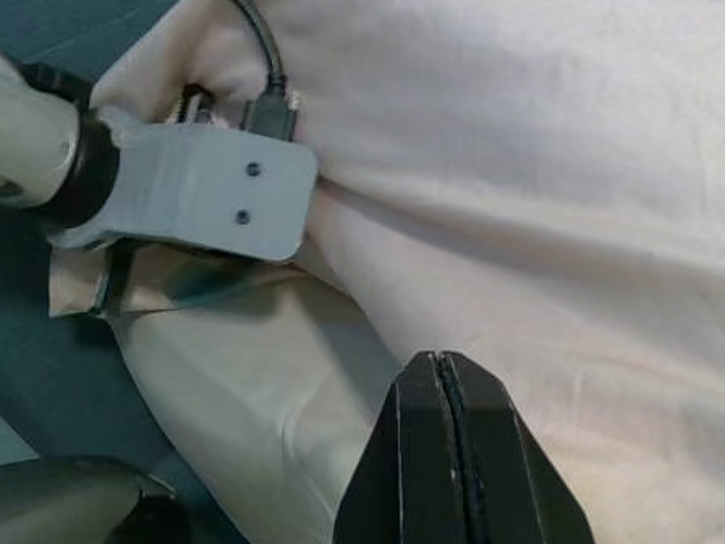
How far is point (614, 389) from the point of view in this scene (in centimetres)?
16.5

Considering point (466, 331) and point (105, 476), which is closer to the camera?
point (466, 331)

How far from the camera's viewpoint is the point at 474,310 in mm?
199

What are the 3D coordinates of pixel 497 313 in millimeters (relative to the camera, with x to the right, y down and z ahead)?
(40, 13, 194)

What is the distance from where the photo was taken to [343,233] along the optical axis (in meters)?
0.242

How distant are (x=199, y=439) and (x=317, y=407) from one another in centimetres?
9.0

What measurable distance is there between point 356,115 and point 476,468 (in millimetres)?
183

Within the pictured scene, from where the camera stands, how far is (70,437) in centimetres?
46.3

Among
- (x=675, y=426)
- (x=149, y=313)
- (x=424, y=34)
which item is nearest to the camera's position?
(x=675, y=426)

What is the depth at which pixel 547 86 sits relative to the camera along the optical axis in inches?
7.77

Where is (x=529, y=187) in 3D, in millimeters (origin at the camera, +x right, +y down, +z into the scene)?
(49, -24, 190)

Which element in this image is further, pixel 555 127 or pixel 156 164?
pixel 156 164

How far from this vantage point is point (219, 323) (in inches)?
12.78

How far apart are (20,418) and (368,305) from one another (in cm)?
31.9

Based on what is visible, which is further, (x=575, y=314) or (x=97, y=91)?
(x=97, y=91)

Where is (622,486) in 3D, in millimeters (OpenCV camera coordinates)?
(62, 51, 153)

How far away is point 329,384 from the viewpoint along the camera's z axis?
0.927 feet

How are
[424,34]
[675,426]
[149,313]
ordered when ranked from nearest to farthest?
[675,426], [424,34], [149,313]

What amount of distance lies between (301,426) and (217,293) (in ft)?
0.278

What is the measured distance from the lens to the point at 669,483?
15.1cm

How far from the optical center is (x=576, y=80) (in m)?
0.196

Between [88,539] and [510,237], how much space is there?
0.968 feet
